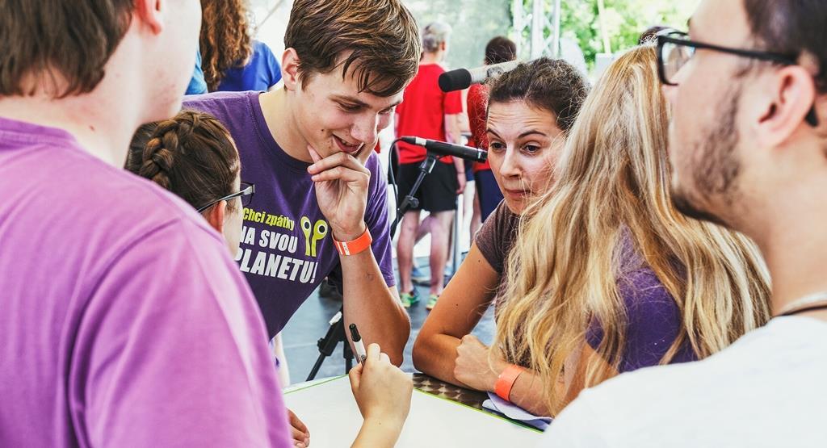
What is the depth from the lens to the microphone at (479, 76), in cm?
194.7
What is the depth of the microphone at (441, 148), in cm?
212.5
